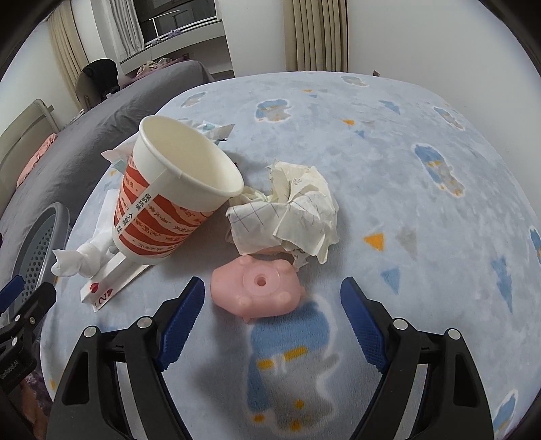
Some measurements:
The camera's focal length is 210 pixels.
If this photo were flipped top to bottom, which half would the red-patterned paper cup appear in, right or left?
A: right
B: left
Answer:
B
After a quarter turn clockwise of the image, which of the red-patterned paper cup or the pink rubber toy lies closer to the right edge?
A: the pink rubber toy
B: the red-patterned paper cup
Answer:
B
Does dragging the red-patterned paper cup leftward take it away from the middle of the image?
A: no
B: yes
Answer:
B
